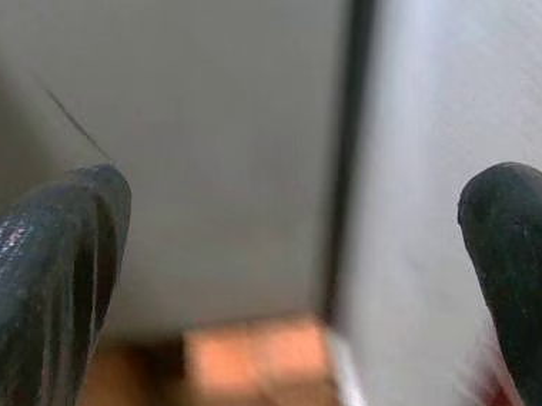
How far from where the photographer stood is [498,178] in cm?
9.5

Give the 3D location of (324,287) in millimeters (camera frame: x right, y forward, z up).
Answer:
(77, 853, -120)

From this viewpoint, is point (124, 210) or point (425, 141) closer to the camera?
point (124, 210)

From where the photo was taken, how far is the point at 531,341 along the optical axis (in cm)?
8.3

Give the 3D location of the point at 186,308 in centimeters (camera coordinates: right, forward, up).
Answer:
(-11.9, 81.9, -14.7)

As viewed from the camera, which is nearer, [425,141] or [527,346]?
[527,346]

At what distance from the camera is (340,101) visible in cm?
64.5

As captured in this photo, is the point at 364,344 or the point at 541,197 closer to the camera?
the point at 541,197

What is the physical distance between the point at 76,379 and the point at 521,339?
0.206 feet

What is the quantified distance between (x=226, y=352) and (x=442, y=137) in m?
0.537

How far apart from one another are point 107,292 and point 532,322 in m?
0.062

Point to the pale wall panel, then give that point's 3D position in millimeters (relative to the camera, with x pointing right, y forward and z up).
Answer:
[502,30], at (142, 350, 106)

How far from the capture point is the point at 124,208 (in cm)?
10.0

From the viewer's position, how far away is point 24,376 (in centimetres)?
6.3

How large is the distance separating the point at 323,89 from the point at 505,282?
54.1 cm

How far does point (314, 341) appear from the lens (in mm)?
887

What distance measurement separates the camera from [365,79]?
647 mm

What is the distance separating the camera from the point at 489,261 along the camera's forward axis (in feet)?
0.310
